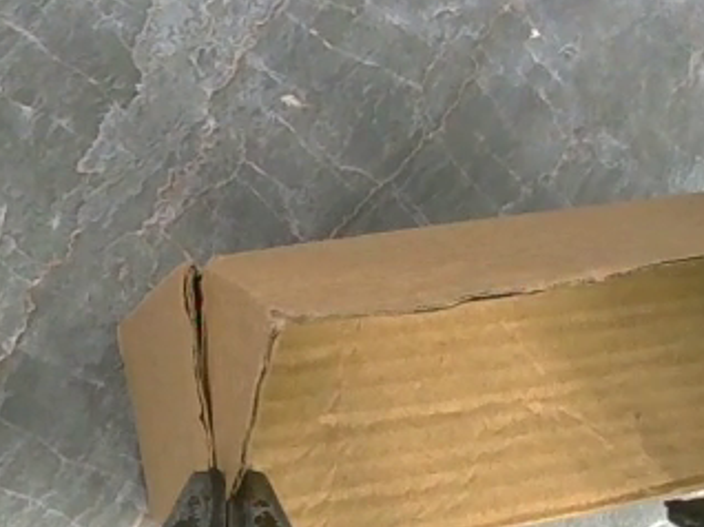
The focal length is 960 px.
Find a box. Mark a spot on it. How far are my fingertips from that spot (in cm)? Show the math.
Where the fingertips would meet: at (228, 495), depth ≈ 14.9 cm
Box: at (477, 377), depth ≈ 16.1 cm
Forward = object depth − fingertip depth = 16.1 − 14.9 = 1.2 cm
Right of the fingertips ≈ 4.2 cm
Down from the fingertips ≈ -1.8 cm
Distance = √(forward² + right² + down²) = √(1.2² + 4.2² + (-1.8)²) = 4.7 cm
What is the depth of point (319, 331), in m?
0.157
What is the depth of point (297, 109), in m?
0.255
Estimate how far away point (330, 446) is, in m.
0.156
